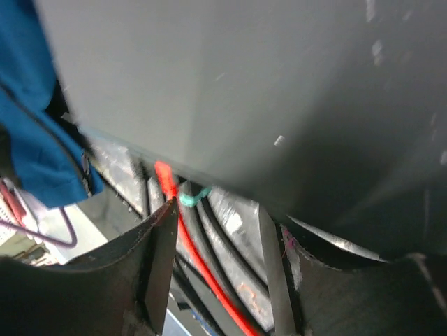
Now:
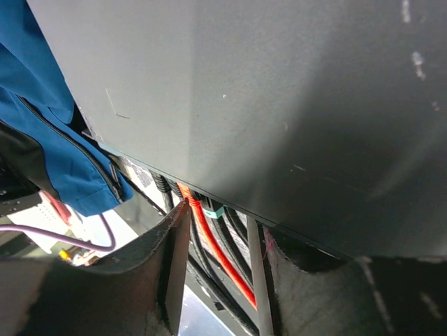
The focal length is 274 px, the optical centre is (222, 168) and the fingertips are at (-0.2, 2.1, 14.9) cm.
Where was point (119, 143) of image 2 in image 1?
[107, 124]
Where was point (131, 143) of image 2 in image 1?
[122, 124]
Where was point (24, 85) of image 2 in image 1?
[4, 63]
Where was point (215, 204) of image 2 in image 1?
[195, 190]
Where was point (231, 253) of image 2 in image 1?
[204, 246]
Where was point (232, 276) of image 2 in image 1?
[203, 271]
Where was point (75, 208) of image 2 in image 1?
[38, 199]
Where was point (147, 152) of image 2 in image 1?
[139, 134]
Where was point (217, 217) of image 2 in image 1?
[192, 205]
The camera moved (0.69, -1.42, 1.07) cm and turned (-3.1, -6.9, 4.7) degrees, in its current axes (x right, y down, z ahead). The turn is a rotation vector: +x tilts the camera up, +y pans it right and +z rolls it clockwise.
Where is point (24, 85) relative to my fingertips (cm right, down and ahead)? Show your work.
Same point in image 1: (4, 63)
Lens distortion: small
Corrected for the turn = (4, 63) rotated by (3.1, 6.9, -4.7) degrees = (42, 71)
Disparity in x = 42 - 24 = 18 px
Pixels from centre = 42 - 222 = -180 px
Depth = (focal length × move right - pixels from centre × move ahead) / disparity = (274 × 0.69 - (-180) × 1.07) / 18 = (189.06 - (-192.6)) / 18 = 381.66 / 18 = 21.2 cm
Right of the camera ≈ -15.5 cm
Down from the camera ≈ -6.6 cm
From the fingertips = (right, down, depth) - fingertips = (-15.5, -6.6, 21.2) - (-0.2, 2.1, 14.9) = (-15.3, -8.7, 6.3) cm
Between the fingers? no
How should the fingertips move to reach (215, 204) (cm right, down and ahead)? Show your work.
Same point in image 1: (195, 190)
Lens distortion: small
Corrected for the turn = (195, 190) rotated by (3.1, 6.9, -4.7) degrees = (229, 176)
Disparity in y = 176 - 204 = -28 px
Pixels from centre = 176 - 168 = 8 px
Depth = (focal length × move down - pixels from centre × move ahead) / disparity = (274 × (-1.42) - 8 × 1.07) / (-28) = (-389.08 - 8.56) / (-28) = -397.64 / (-28) = 14.2 cm
Right of the camera = (x - centre x) × depth / focal length = (215 - 222) × 14.2 / 274 = -0.4 cm
Down from the camera = (y - centre y) × depth / focal length = (204 - 168) × 14.2 / 274 = 1.9 cm
From the fingertips = (right, down, depth) - fingertips = (-0.4, 1.9, 14.2) - (-0.2, 2.1, 14.9) = (-0.2, -0.2, -0.7) cm
Between the fingers? yes
